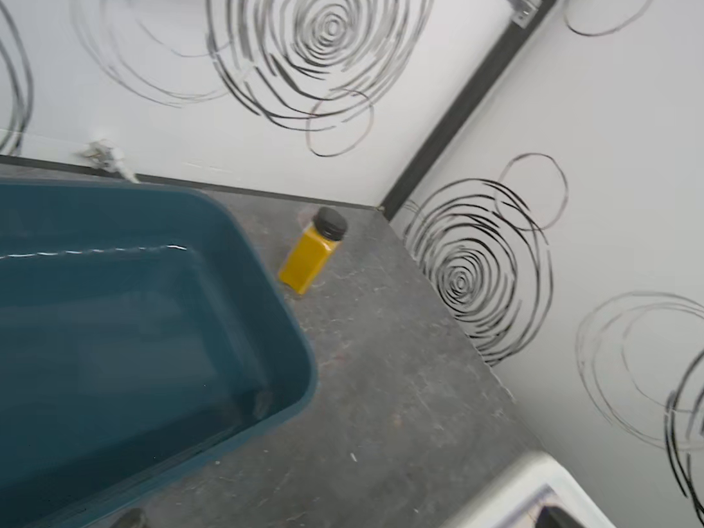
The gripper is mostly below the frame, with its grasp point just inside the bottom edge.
the yellow bottle near (322, 237) distance to camera (cm):
51.1
the yellow bottle near (322, 237) side relative to gripper (left/right):
left
